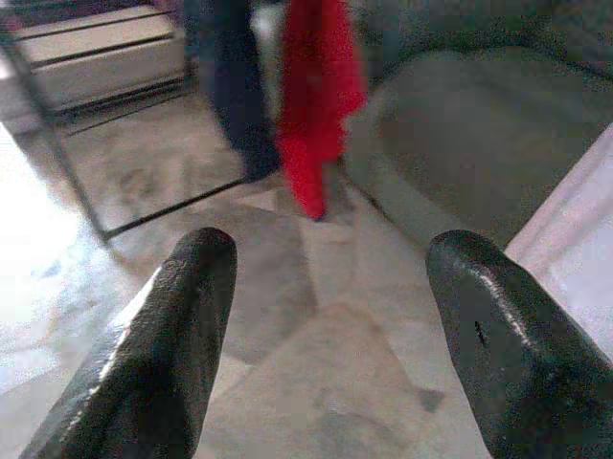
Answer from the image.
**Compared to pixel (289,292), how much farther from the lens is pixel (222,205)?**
about 20.1 cm

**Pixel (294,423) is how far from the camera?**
about 67.5 cm

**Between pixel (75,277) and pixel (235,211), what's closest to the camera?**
pixel (75,277)

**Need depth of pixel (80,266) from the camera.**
about 92.4 cm

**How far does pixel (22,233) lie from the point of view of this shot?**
about 100.7 cm

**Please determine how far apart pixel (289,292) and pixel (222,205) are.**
about 34.6 cm

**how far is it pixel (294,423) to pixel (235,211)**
about 55.9 cm

